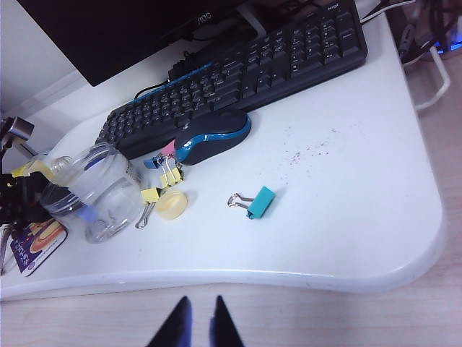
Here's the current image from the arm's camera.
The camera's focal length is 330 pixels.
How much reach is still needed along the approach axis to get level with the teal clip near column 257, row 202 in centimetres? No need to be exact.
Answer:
To be level with the teal clip near column 257, row 202, the gripper must still advance 15 centimetres.
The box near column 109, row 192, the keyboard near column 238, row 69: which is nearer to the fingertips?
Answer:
Of the box near column 109, row 192 and the keyboard near column 238, row 69, the one closer to the gripper's fingertips is the box.
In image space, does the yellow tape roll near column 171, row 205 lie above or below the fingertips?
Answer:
The yellow tape roll near column 171, row 205 appears above the fingertips in the shot.
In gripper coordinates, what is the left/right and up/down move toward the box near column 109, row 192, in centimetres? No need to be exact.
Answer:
To line the gripper up with the box near column 109, row 192 in its own frame, it should move 13 centimetres left and 12 centimetres down.
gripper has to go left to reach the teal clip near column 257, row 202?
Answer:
no
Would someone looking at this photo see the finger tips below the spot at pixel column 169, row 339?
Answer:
No.
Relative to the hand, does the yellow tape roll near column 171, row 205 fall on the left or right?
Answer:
To reach the yellow tape roll near column 171, row 205, the hand has to go left.
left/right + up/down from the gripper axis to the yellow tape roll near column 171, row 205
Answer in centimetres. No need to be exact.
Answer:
To line the gripper up with the yellow tape roll near column 171, row 205 in its own frame, it should move 6 centimetres left and 12 centimetres down.
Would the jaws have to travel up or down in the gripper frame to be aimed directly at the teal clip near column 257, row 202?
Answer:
In the gripper's own frame, pointing straight at the teal clip near column 257, row 202 requires the gripper to move down.
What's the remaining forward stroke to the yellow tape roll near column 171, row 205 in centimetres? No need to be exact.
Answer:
The approach depth from the fingertips to the yellow tape roll near column 171, row 205 is about 20 centimetres.
